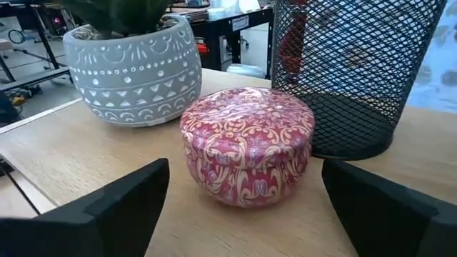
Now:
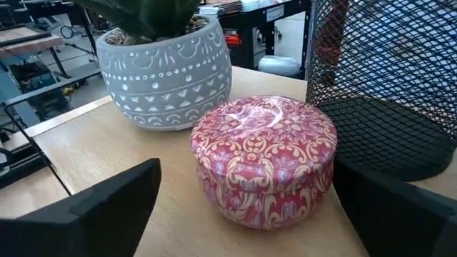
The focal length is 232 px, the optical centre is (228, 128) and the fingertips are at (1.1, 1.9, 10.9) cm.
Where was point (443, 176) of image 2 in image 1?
[390, 155]
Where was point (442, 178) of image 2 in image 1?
[390, 156]
